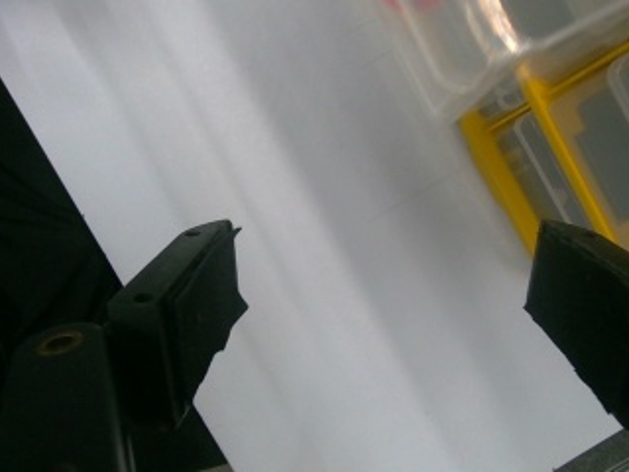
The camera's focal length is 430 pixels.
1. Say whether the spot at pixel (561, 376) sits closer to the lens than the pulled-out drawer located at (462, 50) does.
no
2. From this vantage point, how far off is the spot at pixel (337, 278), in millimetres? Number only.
373
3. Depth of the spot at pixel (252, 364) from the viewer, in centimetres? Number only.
37.6
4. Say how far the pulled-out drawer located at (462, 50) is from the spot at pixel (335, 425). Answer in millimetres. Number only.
330
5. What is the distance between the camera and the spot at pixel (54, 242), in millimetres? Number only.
444
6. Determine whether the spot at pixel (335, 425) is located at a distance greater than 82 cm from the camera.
no
